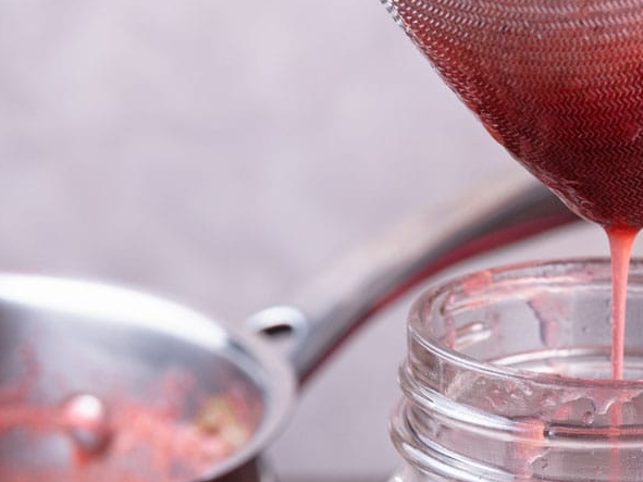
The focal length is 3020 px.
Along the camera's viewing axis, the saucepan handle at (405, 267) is 70.4cm out.
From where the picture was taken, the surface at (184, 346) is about 67.9cm away.
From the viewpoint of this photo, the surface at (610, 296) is 53.3cm away.
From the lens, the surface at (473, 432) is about 49.5cm away.
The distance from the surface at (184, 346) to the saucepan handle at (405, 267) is 5.8cm.
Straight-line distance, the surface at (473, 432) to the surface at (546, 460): 1.4cm.
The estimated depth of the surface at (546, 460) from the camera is 49.0cm.
